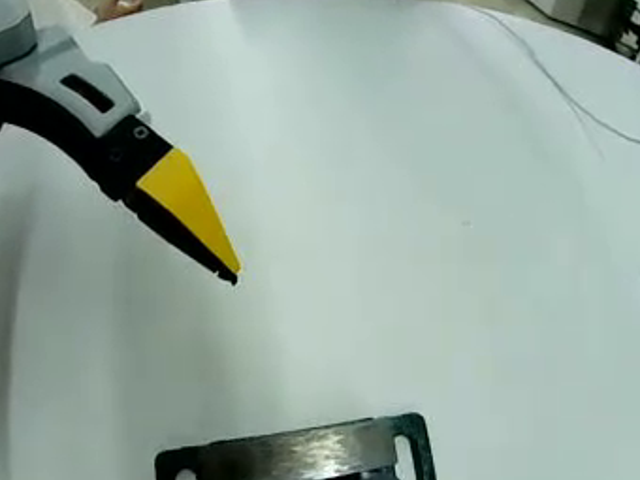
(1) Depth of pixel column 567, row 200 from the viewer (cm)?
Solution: 29.5 cm
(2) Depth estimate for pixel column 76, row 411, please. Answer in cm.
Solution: 17.0 cm
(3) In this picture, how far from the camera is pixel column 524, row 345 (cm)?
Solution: 22.0 cm
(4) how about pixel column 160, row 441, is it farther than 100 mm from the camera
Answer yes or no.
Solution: yes
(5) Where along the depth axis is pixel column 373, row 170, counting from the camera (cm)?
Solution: 28.0 cm
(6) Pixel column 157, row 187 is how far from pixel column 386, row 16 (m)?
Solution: 0.428 m
